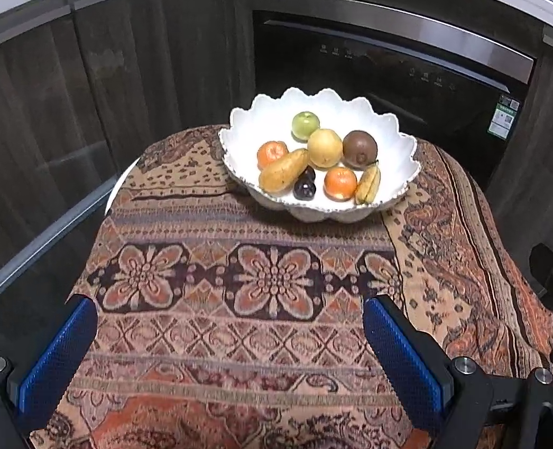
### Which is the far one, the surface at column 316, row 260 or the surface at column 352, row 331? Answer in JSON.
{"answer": "surface at column 316, row 260"}

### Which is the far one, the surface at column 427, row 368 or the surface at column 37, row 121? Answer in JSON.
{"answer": "surface at column 37, row 121"}

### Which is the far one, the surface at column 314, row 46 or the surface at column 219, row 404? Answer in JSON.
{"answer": "surface at column 314, row 46"}

